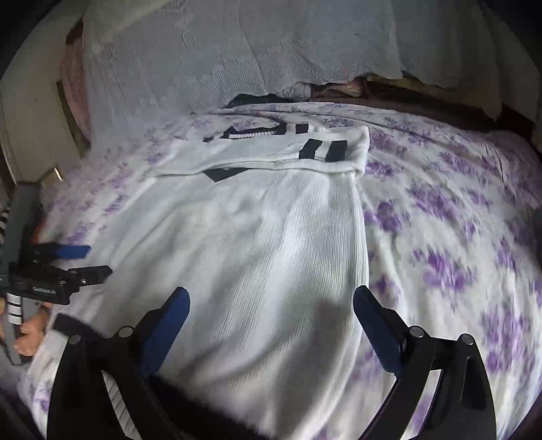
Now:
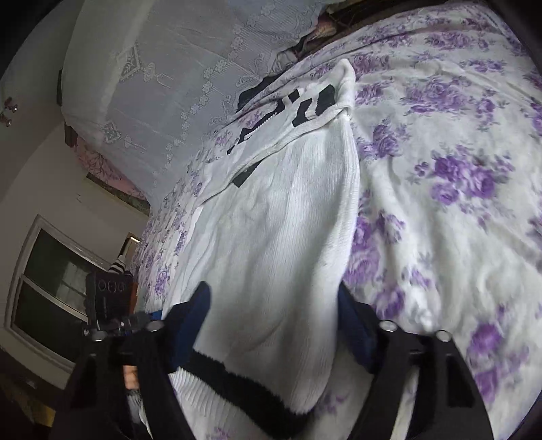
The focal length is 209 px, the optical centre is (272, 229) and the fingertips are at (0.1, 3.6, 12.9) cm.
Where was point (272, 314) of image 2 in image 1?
[255, 345]
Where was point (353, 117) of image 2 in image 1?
[359, 181]
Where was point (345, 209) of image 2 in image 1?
[355, 262]
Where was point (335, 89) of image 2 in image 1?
[348, 147]
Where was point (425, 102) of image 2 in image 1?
[426, 203]
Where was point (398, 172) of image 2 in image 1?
[400, 250]
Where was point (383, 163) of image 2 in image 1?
[388, 237]
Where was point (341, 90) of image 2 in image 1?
[357, 153]
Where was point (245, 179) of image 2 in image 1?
[225, 177]
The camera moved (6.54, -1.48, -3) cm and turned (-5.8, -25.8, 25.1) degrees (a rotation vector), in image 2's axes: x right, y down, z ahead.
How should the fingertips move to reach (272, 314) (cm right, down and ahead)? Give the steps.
Match in image 1: (255, 345)
Lens distortion: large, but it mostly cancels out here
Without the rotation = (255, 345) rotated by (5.8, 25.8, -25.1) degrees = (400, 306)
Shift in x = 400 - 272 = 128 px
Pixels from centre = 400 - 272 = 128 px
Depth = (focal length * move right - pixels from centre * move ahead) / shift = (209 * 6.54 - 128 * (-3)) / 128 = (1366.86 - (-384)) / 128 = 1750.86 / 128 = 13.7 cm
Right of the camera ~ 0.0 cm
Down from the camera ~ 6.0 cm
Offset = (right, down, depth) - fingertips = (0.0, 6.0, 13.7) - (0.1, 3.6, 12.9) = (-0.1, 2.4, 0.8) cm
Between the fingers? no
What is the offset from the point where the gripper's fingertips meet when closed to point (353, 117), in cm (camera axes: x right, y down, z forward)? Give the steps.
Match in image 1: (359, 181)
Lens distortion: large, but it mostly cancels out here
Without the rotation = (359, 181) rotated by (5.8, 25.8, -25.1) degrees = (459, 65)
Shift in x = 459 - 353 = 106 px
Pixels from centre = 459 - 272 = 187 px
Depth = (focal length * move right - pixels from centre * move ahead) / shift = (209 * 6.54 - 187 * (-3)) / 106 = (1366.86 - (-561)) / 106 = 1927.86 / 106 = 18.2 cm
Right of the camera ~ 8.4 cm
Down from the camera ~ -11.5 cm
Offset = (right, down, depth) - fingertips = (8.4, -11.5, 18.2) - (0.1, 3.6, 12.9) = (8.3, -15.1, 5.3) cm
Between the fingers? no
